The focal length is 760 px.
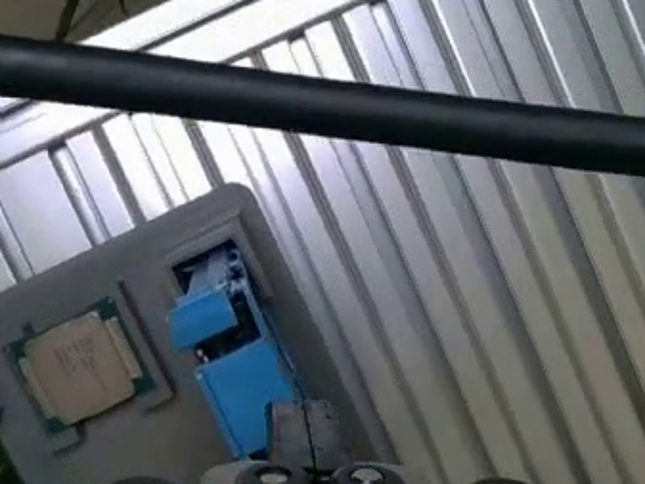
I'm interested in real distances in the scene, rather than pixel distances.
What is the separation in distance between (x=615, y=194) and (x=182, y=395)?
0.22m

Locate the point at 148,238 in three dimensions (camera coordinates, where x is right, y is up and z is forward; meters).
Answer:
(-0.077, 0.002, 0.328)

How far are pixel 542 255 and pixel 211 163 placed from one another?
0.16 metres

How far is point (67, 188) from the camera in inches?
13.16

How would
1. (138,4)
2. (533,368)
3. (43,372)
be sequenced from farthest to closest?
(138,4) → (533,368) → (43,372)

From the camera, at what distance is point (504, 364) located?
36.5 cm

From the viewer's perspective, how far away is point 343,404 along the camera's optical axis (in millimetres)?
355

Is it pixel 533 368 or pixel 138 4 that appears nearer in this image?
pixel 533 368

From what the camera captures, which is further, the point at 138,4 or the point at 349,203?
the point at 138,4

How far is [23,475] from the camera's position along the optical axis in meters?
0.34

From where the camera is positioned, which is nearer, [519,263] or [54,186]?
[54,186]

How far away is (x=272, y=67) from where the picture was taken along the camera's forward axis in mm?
339

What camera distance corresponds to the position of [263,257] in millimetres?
338

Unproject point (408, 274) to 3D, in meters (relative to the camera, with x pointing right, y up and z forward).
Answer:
(0.039, -0.015, 0.356)

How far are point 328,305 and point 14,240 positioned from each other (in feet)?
0.49

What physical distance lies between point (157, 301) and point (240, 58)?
0.12 metres

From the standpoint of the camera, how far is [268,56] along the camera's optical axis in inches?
13.33

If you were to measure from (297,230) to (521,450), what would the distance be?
0.495ft

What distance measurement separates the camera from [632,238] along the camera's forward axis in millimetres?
366

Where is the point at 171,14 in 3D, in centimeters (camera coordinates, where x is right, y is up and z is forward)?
(-6.8, 10.2, 33.2)

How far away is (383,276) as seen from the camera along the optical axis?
0.35 meters

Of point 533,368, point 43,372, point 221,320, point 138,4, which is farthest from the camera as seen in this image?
point 138,4

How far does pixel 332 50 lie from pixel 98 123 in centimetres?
11.1
